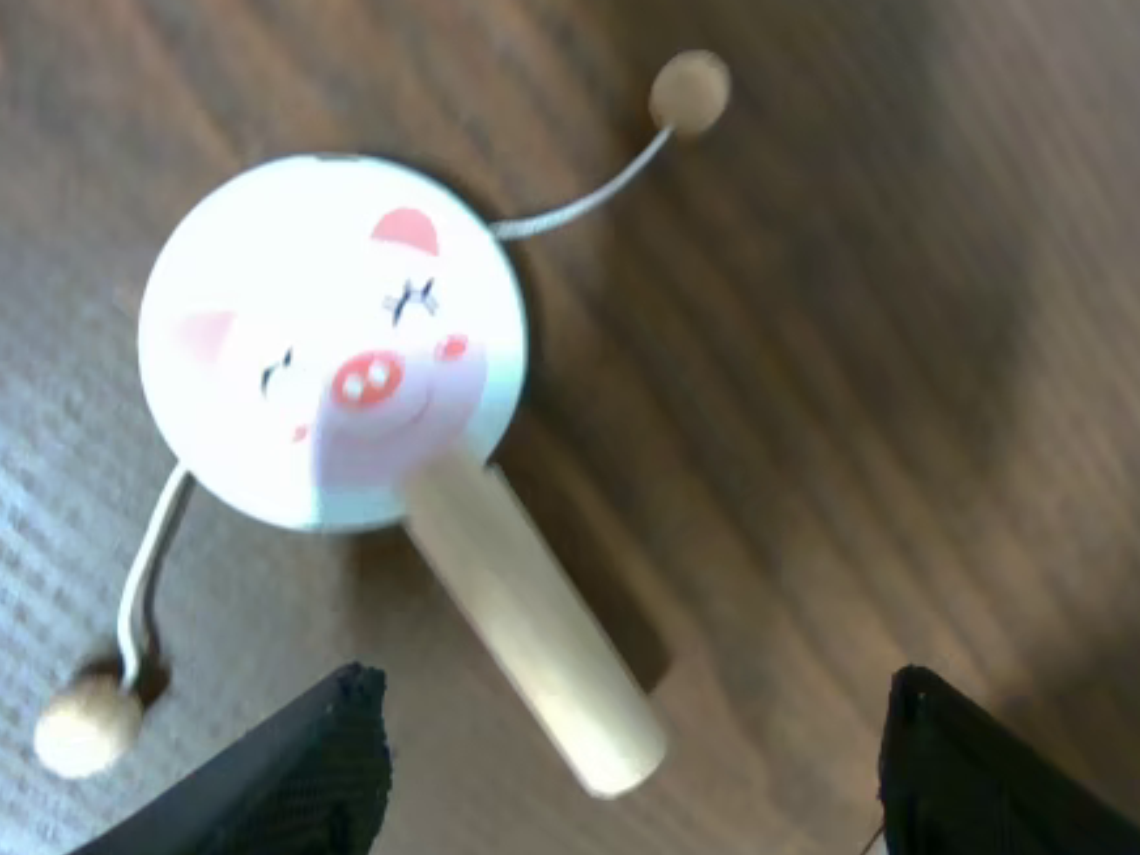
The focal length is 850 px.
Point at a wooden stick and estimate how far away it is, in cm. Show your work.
Position in the image: (471, 529)
Edges: (429, 464), (639, 780)
Size in pixels = √((639 - 429)² + (780 - 464)²) = 379 px
Real size ≈ 5.8 cm
Depth = focal length · real size / size in pixels = 850 · 5.8 / 379 = 13.0 cm
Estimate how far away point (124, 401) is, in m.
0.116
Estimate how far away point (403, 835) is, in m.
0.134
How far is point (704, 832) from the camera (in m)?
0.152
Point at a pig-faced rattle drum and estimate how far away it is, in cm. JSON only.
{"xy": [333, 320], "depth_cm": 11.5}
